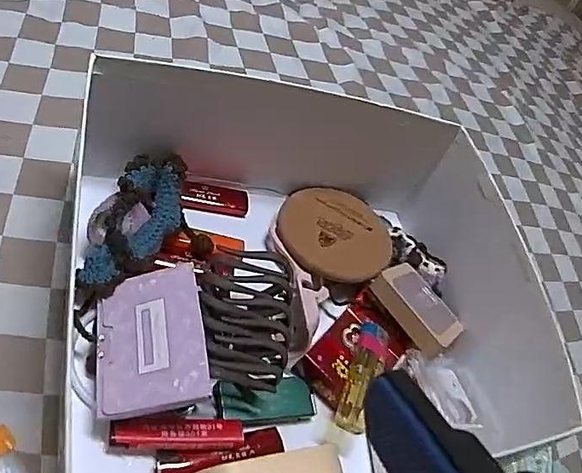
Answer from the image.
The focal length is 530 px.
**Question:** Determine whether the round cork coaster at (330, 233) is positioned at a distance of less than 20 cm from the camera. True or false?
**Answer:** false

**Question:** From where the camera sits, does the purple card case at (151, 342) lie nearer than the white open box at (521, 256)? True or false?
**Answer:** true

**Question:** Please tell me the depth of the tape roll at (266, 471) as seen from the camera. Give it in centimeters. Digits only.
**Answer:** 26.4

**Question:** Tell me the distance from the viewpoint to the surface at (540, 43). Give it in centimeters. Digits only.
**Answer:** 105.6

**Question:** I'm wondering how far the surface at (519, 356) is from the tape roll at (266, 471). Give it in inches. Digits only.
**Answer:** 8.1

